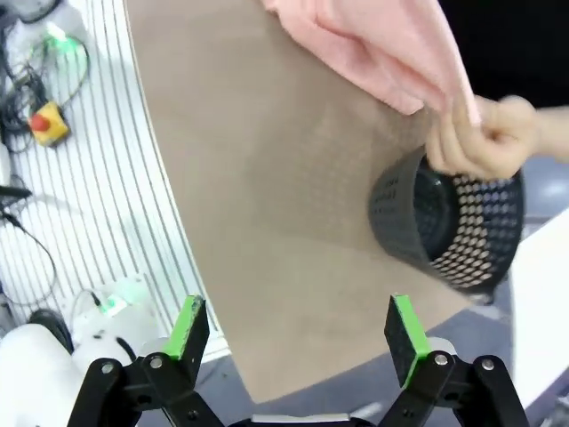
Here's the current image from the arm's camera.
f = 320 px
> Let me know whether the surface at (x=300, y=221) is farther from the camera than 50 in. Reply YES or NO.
NO
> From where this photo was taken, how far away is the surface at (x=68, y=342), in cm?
about 58.9 cm
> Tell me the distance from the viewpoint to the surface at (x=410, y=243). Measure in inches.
about 16.3 in
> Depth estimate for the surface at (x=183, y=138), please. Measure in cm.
about 52.9 cm
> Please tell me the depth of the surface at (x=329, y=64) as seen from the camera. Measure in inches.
about 22.3 in
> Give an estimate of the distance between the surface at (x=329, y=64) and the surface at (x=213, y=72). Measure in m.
about 0.219 m
